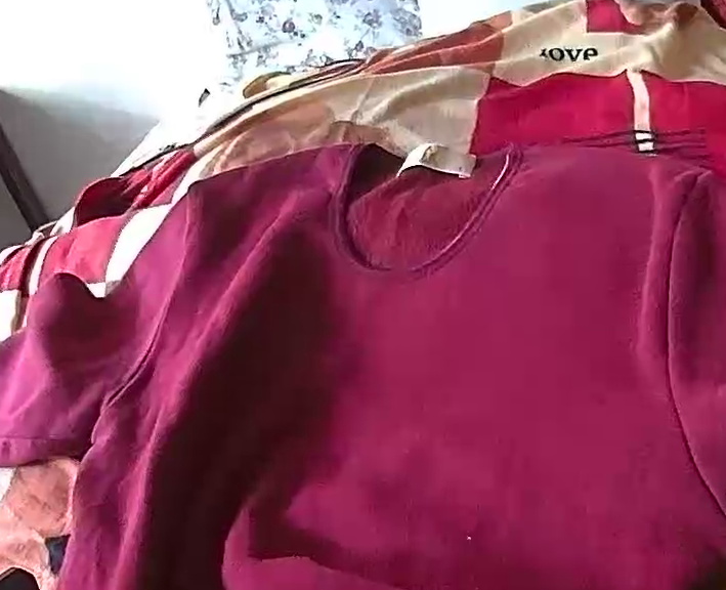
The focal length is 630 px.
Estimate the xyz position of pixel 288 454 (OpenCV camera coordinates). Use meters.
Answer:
(-0.036, 0.072, 0.285)

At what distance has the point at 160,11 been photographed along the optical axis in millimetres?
1368

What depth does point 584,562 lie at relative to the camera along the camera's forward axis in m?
0.186

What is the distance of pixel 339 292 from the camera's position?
34.3 cm

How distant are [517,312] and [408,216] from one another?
0.094 meters

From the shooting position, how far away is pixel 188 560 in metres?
0.249

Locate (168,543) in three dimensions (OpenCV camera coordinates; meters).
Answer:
(-0.089, 0.103, 0.253)

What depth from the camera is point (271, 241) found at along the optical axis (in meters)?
0.364

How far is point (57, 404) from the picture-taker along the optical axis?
0.353 meters

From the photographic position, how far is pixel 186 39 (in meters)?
1.403

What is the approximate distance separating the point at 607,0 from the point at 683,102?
19.8 centimetres

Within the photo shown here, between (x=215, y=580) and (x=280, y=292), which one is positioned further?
(x=280, y=292)

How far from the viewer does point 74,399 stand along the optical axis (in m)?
0.354

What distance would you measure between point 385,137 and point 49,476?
343 millimetres

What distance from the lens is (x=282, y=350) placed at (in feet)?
1.069

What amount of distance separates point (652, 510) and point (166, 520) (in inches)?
7.94

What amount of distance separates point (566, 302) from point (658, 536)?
0.119m

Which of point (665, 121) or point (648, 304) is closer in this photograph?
point (648, 304)

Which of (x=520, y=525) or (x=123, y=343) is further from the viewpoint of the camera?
(x=123, y=343)

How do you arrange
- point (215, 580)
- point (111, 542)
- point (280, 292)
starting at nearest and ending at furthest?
point (215, 580), point (111, 542), point (280, 292)

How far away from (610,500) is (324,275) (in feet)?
0.666

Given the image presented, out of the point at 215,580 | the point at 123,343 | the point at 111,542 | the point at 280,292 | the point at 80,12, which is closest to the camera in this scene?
the point at 215,580

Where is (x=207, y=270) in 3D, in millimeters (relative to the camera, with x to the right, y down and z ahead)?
(-96, -17, 384)
